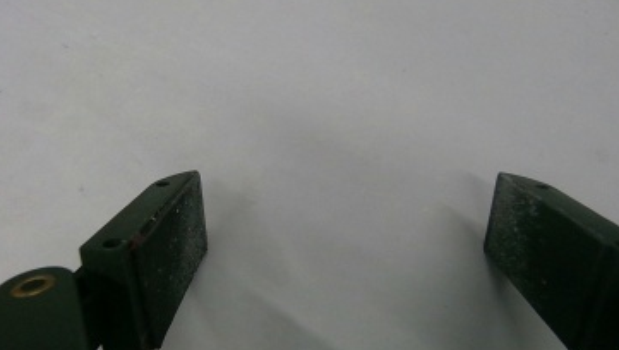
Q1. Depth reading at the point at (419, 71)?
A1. ~129 millimetres.

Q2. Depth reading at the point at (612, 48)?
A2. ~135 millimetres.

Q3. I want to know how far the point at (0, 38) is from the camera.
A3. ~138 millimetres.

